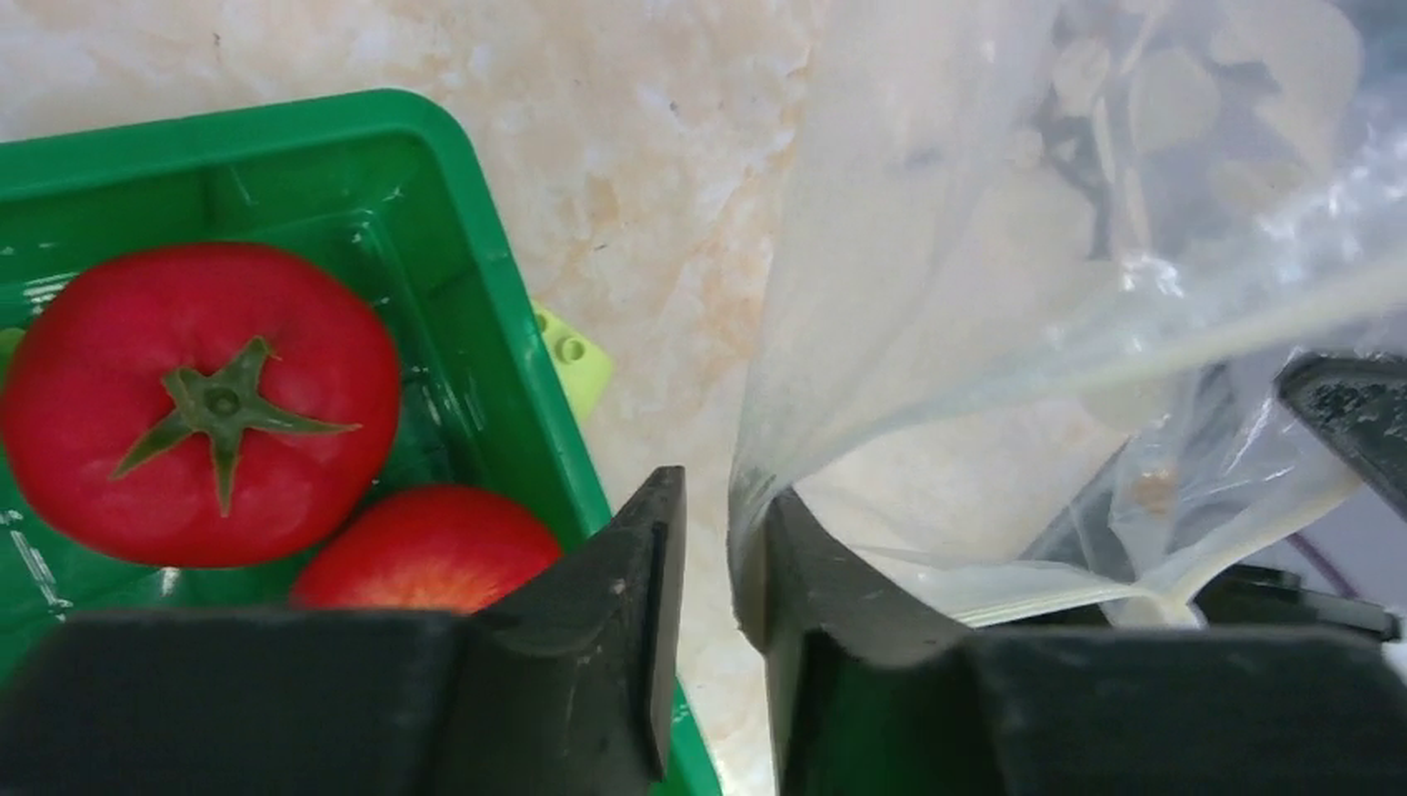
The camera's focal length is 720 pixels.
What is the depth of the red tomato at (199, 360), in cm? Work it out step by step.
Actual size ≈ 7.3 cm
Edges: (199, 244), (199, 566)
Size in pixels = 566 - 244 = 322 px
Depth = focal length × actual size / size in pixels = 720 × 7.3 / 322 = 16.3 cm
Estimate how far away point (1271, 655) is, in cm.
3.3
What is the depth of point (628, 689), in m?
0.09
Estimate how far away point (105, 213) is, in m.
0.17
